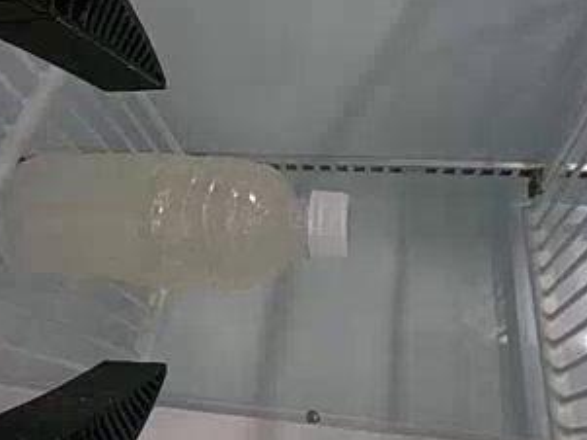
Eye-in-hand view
Could you estimate how far the surface at (548, 37) is from the camera?
21 cm

i need the depth for the surface at (155, 191)
18 cm

When you look at this photo, can you tell me which of the two, the surface at (537, 30) or the surface at (392, 238), is positioned farther away from the camera that took it?
the surface at (392, 238)

